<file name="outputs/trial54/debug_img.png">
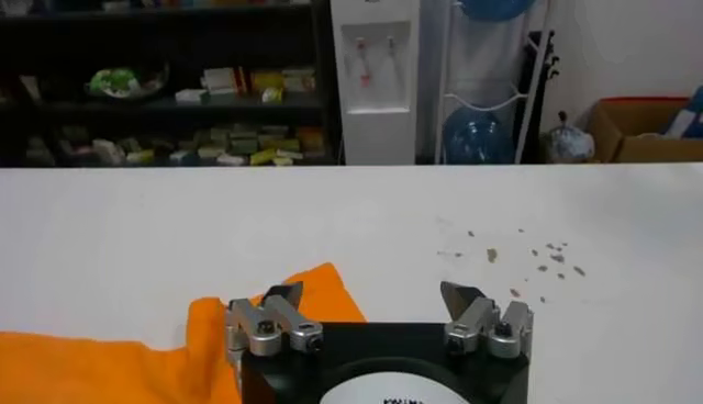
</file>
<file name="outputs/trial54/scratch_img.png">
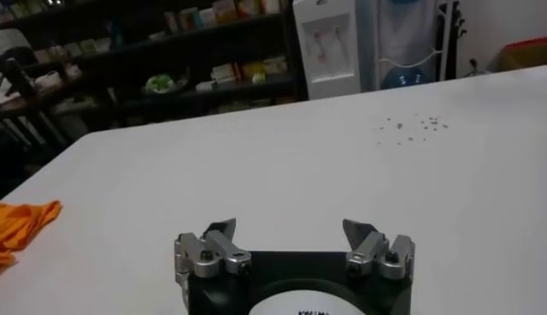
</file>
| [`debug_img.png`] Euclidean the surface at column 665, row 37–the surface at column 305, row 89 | 1.47 m |
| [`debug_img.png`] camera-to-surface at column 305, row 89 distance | 1.61 m |
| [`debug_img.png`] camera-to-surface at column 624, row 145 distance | 1.36 m |
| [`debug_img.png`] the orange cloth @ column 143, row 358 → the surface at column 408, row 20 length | 1.22 m |
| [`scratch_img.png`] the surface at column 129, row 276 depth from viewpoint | 0.37 m |
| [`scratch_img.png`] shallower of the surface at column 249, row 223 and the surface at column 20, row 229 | the surface at column 249, row 223 |
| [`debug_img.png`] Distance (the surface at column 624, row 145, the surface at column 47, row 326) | 1.68 m |
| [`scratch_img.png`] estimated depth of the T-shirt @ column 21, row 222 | 0.50 m |
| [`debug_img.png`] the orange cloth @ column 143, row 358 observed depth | 0.27 m |
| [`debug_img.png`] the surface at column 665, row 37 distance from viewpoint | 1.45 m |
